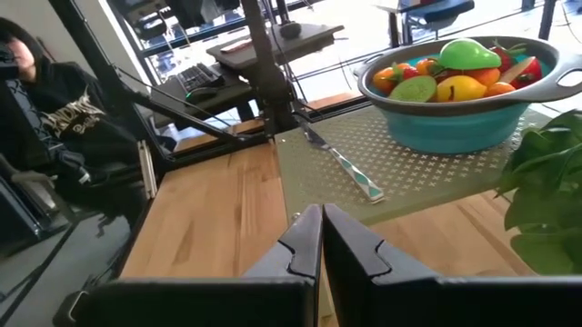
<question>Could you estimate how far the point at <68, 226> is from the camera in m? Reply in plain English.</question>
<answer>Close to 2.338 m.</answer>
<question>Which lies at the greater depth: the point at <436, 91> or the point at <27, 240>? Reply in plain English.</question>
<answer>I think the point at <27, 240>.</answer>
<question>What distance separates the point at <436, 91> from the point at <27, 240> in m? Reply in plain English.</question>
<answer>~3.141 m</answer>
